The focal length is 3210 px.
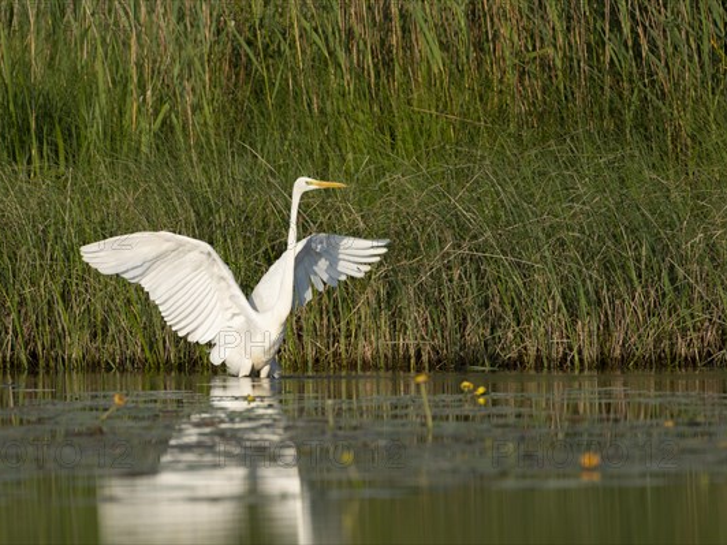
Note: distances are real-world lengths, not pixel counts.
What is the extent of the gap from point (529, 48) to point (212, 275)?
5.25 metres

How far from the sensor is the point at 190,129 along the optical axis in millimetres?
23199

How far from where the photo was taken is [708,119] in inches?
871

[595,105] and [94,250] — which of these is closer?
[94,250]

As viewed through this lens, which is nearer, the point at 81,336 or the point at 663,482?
the point at 663,482

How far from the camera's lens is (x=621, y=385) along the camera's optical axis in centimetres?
1691

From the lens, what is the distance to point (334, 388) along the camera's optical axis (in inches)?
679

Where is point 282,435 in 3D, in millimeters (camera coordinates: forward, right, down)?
(13741, -348, 696)

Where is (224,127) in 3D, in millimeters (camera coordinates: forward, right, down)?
(23559, -1018, -1063)

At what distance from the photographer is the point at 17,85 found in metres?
24.3

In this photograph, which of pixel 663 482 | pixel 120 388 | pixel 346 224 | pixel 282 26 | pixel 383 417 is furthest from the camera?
pixel 282 26

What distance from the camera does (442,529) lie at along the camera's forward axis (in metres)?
10.1

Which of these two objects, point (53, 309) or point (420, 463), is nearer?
point (420, 463)

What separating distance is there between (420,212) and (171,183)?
5.95 feet

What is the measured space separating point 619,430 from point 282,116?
10385mm

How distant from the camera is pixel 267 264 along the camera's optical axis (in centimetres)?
2048

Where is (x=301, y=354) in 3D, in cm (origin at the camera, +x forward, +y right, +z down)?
(1976, -38, 50)

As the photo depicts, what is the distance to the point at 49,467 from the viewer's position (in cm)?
1237

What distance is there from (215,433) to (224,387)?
4158 millimetres

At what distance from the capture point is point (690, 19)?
75.2 feet

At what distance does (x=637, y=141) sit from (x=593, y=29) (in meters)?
1.61

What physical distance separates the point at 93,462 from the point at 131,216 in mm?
7884

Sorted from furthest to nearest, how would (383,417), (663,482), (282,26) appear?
1. (282,26)
2. (383,417)
3. (663,482)
